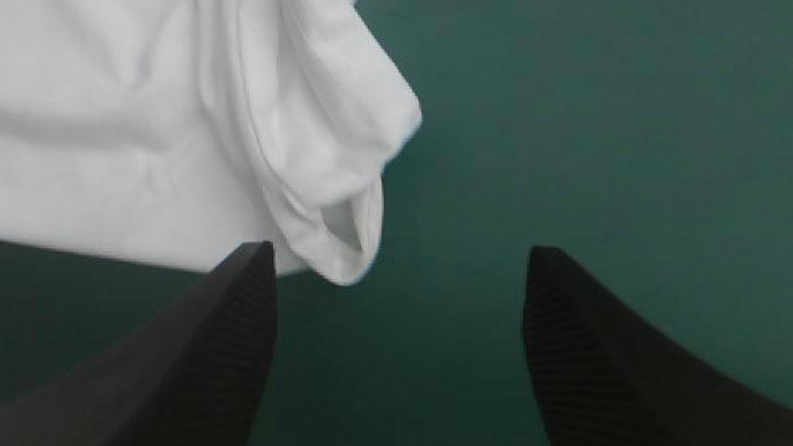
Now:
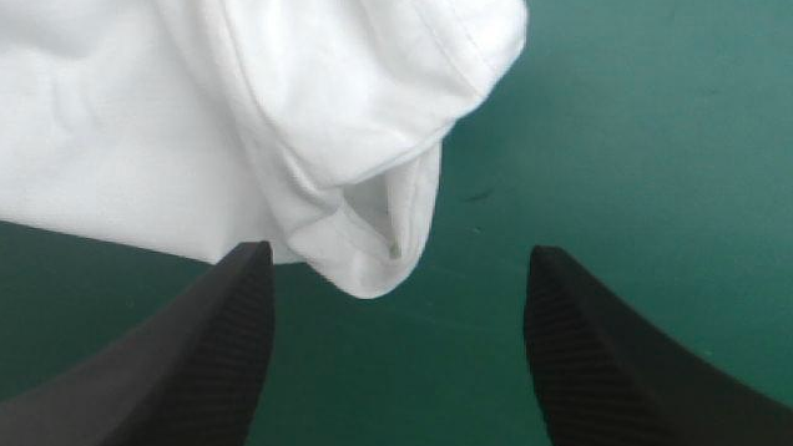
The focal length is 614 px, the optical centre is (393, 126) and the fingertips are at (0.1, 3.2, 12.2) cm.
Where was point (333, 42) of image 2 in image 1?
[311, 131]
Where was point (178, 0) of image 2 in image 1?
[224, 117]
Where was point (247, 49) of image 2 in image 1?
[262, 136]
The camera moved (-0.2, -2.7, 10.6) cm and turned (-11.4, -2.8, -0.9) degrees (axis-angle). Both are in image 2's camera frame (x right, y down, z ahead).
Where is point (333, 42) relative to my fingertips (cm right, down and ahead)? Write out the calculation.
Same point in image 1: (311, 131)
Lens distortion: small, but the point shifts too little to triangulate reliably
Depth ≈ 15.0 cm
Right of the camera = (x - centre x) × depth / focal length = (333 - 393) × 15.0 / 614 = -1.5 cm
Down from the camera = (y - centre y) × depth / focal length = (42 - 126) × 15.0 / 614 = -2.1 cm
Offset = (right, down, depth) - fingertips = (-1.5, -2.1, 15.0) - (0.1, 3.2, 12.2) = (-1.6, -5.3, 2.8) cm
Between the fingers? no
